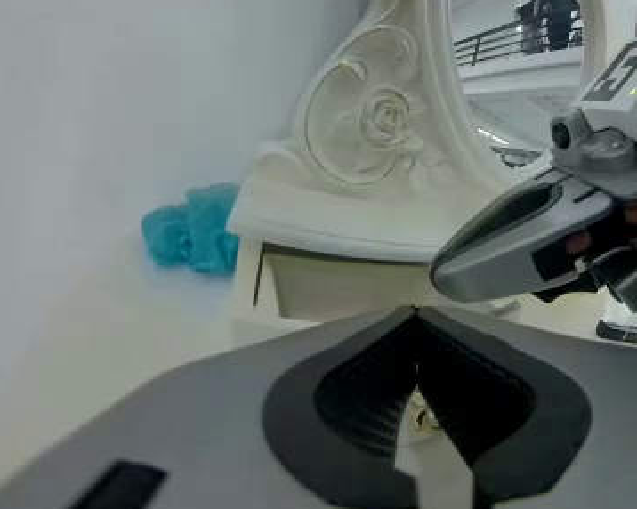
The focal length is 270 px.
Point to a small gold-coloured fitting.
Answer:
(422, 419)

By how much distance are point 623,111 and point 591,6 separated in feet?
2.185

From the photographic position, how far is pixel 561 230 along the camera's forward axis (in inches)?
3.35

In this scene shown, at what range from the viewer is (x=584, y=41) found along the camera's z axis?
26.6 cm

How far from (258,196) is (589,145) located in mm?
235

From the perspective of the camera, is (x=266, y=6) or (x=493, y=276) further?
(x=266, y=6)

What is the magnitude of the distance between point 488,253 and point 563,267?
39 mm

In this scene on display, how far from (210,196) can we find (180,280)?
84 millimetres

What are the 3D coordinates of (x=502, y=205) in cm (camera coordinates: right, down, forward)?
(10.9, -2.5, 13.5)

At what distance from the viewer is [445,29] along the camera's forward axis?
0.210 metres

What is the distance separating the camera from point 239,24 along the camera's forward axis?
0.753 feet

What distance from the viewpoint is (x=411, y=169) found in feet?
0.980

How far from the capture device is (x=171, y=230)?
0.849 feet

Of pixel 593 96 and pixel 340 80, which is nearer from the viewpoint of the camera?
pixel 593 96

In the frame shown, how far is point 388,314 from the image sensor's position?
10.9cm

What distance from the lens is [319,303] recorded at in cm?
22.7

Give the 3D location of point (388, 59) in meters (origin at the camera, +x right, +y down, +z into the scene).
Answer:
(0.064, -0.208, 0.233)

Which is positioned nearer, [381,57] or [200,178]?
[381,57]
